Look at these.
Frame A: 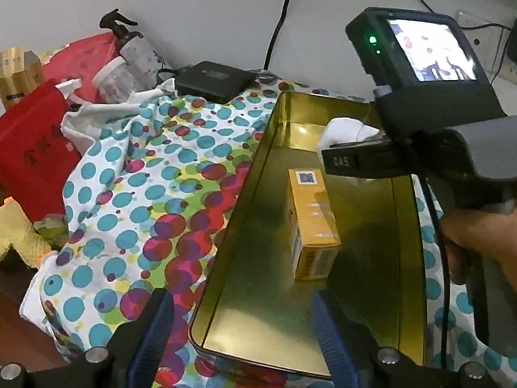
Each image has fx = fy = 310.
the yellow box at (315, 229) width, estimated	34 millimetres
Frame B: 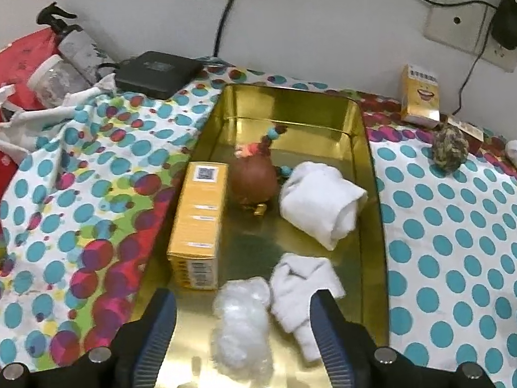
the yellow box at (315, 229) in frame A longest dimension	97 millimetres
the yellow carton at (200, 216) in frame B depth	206 millimetres
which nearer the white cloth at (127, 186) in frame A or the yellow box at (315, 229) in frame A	the yellow box
